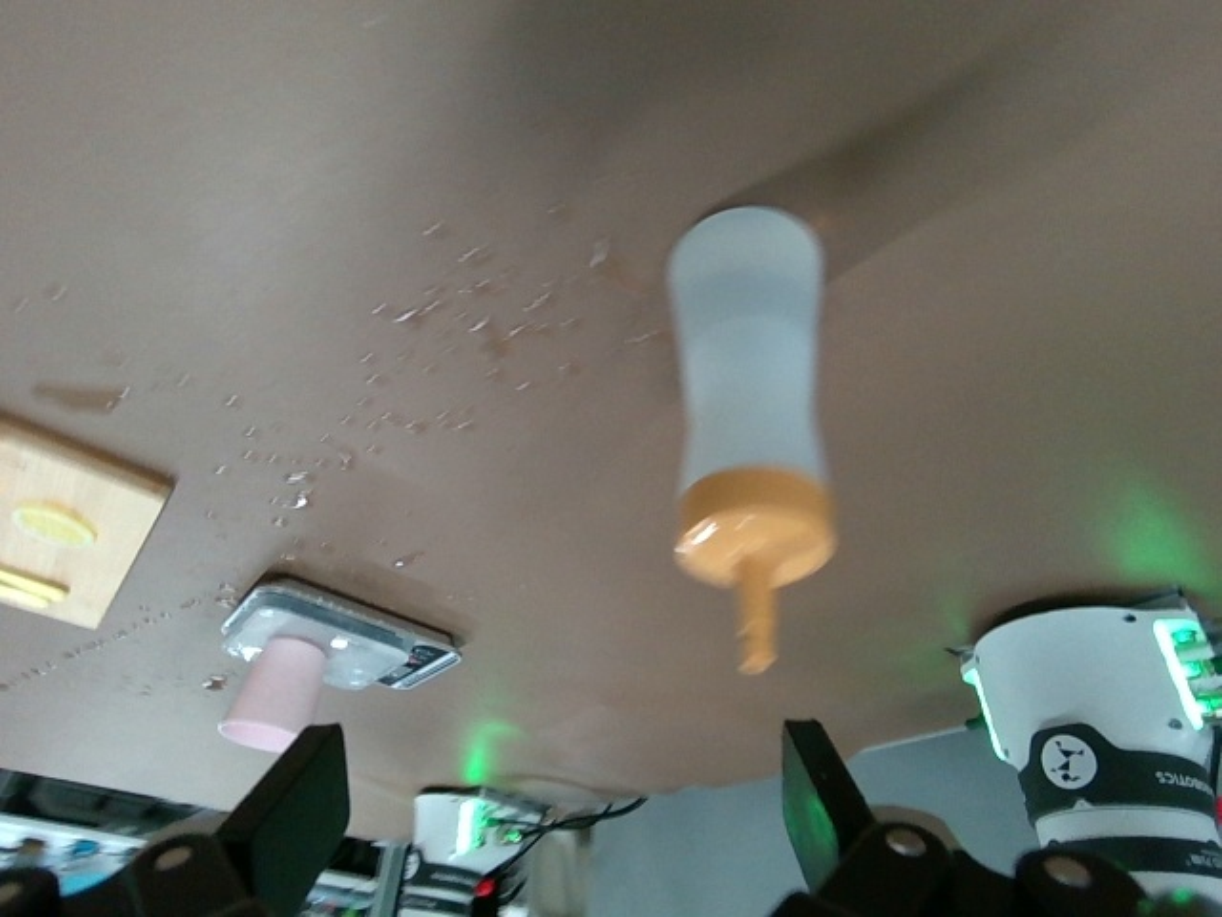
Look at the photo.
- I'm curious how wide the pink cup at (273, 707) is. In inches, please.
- 2.6 inches
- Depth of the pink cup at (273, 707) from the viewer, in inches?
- 24.7 inches
